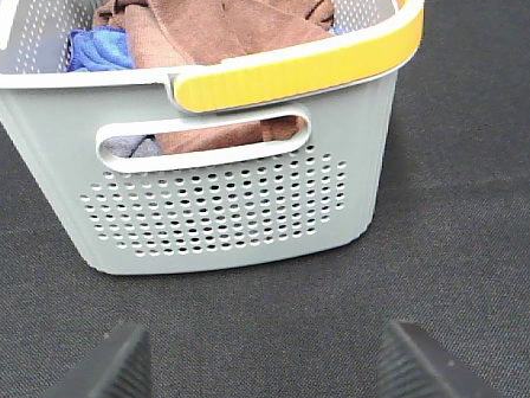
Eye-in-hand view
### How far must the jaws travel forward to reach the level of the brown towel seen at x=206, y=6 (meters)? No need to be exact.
0.44 metres.

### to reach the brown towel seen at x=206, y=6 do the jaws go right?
No.

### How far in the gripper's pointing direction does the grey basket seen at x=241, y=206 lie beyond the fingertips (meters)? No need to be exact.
0.26 metres.

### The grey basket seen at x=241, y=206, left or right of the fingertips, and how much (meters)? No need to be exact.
0.01 metres to the left.

